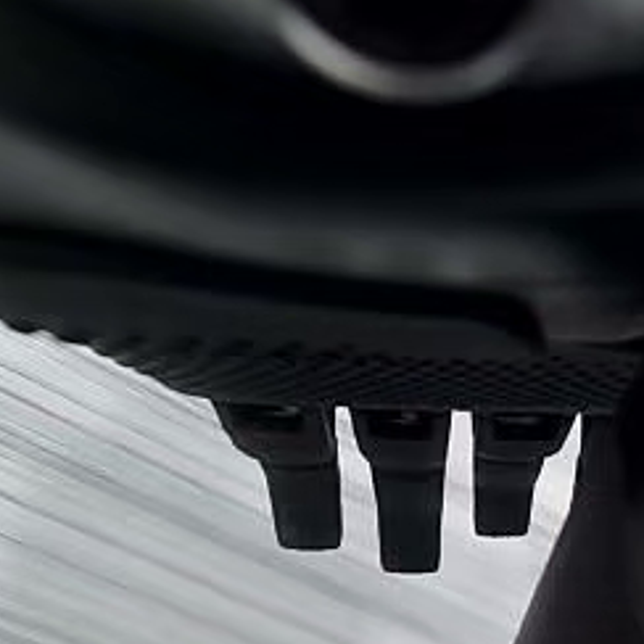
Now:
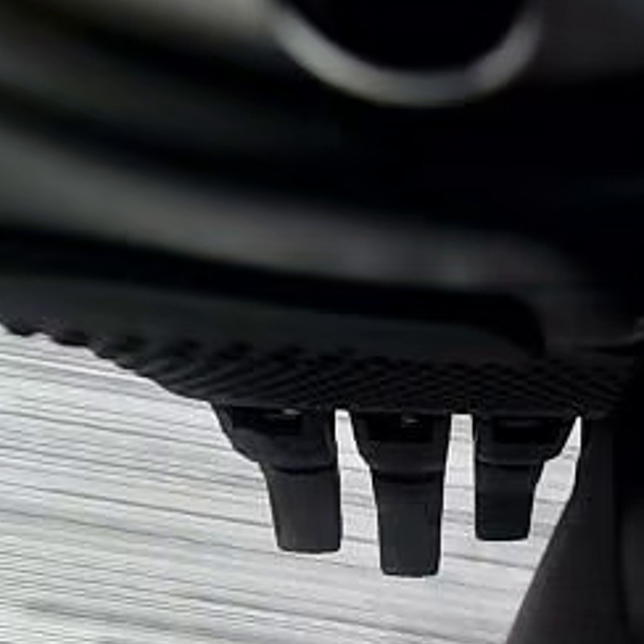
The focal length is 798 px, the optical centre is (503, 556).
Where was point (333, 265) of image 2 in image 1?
on the gripper
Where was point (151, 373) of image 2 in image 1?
on the gripper
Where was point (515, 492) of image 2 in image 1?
on the gripper
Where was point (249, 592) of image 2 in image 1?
out of view
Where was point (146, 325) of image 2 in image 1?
on the gripper
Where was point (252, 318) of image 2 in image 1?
on the gripper
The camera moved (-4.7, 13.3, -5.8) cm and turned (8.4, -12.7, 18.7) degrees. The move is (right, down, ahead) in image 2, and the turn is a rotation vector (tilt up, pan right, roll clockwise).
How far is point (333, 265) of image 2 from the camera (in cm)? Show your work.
In image 1: it moves with the camera, so can't triangulate
Depth by eye ≈ 5.8 cm
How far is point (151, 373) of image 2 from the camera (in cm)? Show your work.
In image 1: it moves with the camera, so can't triangulate
Depth by eye ≈ 7.9 cm
